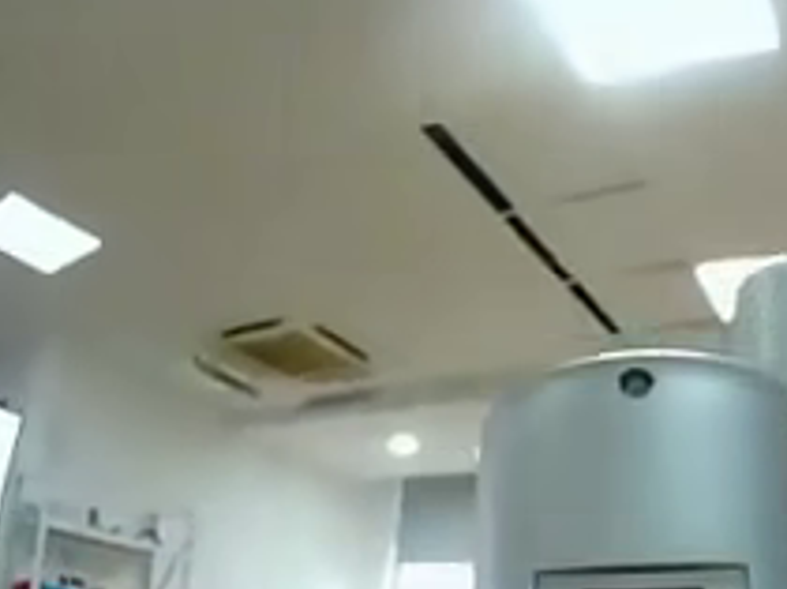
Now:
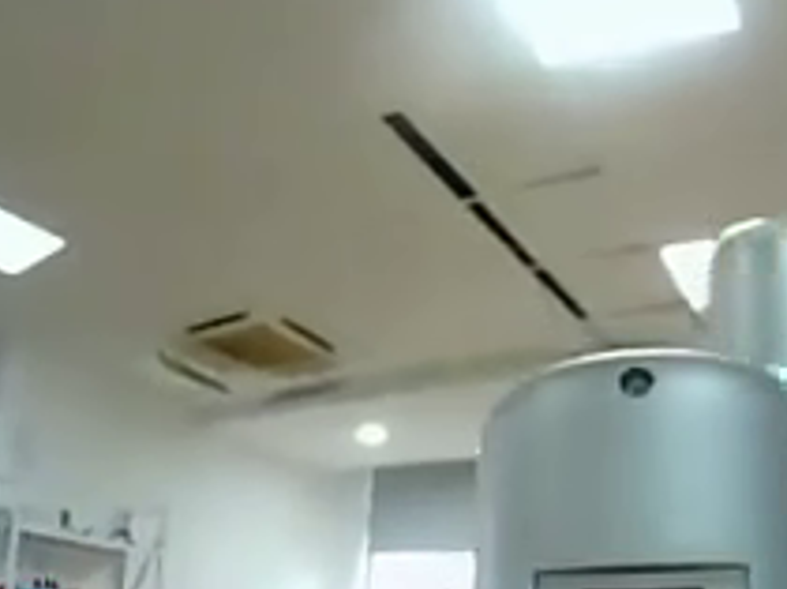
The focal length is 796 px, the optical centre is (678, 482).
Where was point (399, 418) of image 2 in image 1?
[430, 428]
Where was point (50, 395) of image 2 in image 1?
[83, 394]
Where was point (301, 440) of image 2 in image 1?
[333, 448]
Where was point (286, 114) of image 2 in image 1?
[325, 122]
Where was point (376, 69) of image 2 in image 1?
[408, 78]
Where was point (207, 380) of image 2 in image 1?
[240, 385]
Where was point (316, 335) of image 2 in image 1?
[350, 344]
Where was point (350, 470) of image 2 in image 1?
[380, 480]
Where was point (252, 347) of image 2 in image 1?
[286, 353]
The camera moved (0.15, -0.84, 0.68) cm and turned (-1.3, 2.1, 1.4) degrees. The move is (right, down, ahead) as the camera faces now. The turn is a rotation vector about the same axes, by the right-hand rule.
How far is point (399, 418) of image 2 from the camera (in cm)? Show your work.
In image 1: (430, 428)
Lens distortion: too large to triangulate
Depth ≈ 504.3 cm
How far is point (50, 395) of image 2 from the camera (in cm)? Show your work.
In image 1: (83, 394)
Lens distortion: too large to triangulate
Depth ≈ 369.4 cm
